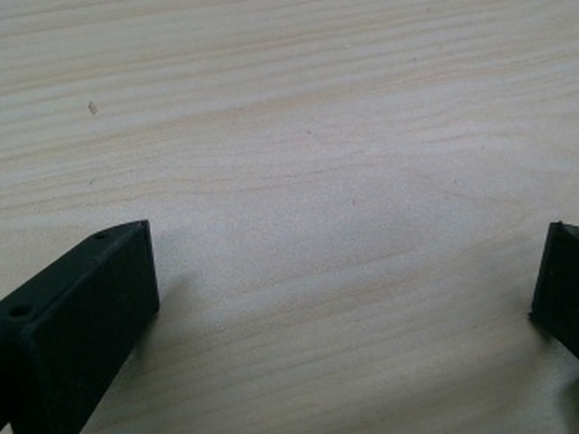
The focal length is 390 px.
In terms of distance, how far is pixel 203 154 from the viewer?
0.121 m

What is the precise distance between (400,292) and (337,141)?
0.162 ft

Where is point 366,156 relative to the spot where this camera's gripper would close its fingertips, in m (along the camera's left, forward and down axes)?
(-0.008, 0.005, -0.026)

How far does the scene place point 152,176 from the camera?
0.389 ft

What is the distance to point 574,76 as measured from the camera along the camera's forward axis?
0.127 metres

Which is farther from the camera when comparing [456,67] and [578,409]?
[456,67]

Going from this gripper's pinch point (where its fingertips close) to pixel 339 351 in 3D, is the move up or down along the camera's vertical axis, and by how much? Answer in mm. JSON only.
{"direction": "down", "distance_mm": 25}

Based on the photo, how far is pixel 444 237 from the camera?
10.4 cm

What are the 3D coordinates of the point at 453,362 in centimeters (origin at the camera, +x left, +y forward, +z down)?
(-3.9, 9.0, 3.4)

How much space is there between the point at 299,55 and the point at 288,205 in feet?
0.197

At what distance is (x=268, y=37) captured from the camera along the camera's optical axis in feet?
0.468

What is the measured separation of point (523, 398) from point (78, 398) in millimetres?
90

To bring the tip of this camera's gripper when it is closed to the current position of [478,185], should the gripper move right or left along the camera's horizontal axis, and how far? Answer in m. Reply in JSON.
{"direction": "right", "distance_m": 0.039}

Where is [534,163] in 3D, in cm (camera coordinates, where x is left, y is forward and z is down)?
(-7.3, 11.3, -1.6)

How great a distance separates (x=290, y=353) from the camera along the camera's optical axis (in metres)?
0.094

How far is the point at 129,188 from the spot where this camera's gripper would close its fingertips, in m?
0.064

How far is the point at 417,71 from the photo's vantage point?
132mm

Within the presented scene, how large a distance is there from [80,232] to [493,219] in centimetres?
11.5

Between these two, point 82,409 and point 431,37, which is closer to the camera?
point 82,409

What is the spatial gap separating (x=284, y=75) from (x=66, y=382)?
0.356ft

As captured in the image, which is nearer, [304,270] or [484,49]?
[304,270]

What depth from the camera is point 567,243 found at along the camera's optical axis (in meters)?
0.074

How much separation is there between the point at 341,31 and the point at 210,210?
83 mm

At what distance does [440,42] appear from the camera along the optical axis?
0.450ft

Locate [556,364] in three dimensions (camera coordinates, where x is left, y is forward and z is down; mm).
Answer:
(-63, 88, 35)

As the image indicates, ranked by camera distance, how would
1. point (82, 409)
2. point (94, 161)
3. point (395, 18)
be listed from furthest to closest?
point (395, 18) → point (94, 161) → point (82, 409)

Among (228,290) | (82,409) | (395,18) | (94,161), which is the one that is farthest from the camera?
(395,18)
